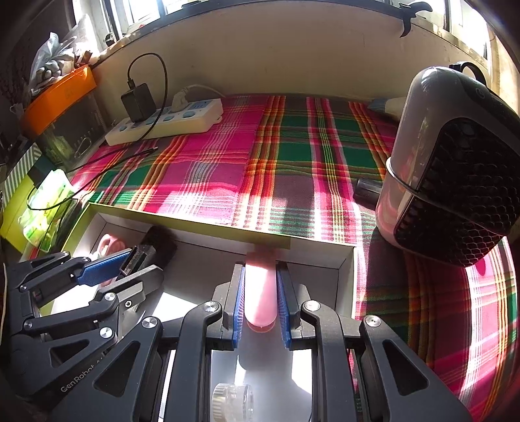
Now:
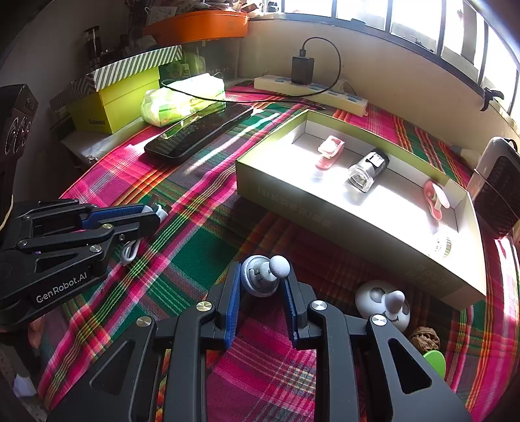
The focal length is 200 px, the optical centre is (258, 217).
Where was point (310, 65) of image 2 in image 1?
[142, 94]
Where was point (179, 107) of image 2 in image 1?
[39, 225]
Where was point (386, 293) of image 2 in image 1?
out of view
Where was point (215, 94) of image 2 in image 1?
[57, 197]
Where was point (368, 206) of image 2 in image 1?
hidden
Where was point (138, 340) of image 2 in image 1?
on the gripper
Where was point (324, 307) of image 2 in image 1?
on the gripper
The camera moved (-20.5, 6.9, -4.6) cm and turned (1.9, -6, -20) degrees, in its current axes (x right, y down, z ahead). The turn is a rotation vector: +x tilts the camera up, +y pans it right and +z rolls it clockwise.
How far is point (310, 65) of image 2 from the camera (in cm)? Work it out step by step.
Same point in image 1: (142, 94)
Lens distortion: too large to triangulate
Estimated depth ~ 32.7 cm
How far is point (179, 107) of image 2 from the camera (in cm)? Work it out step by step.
Same point in image 1: (39, 225)
Lens distortion: too large to triangulate
Estimated depth ~ 25.9 cm
